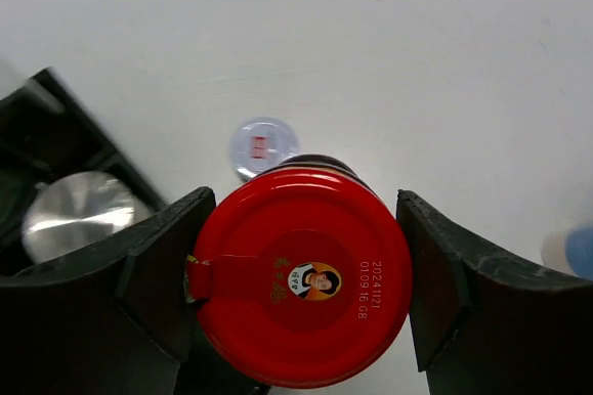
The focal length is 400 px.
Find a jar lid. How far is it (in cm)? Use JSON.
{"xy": [301, 269], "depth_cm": 10.7}
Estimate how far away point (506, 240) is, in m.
0.43
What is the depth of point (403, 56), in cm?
50.5
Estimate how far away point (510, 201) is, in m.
0.44
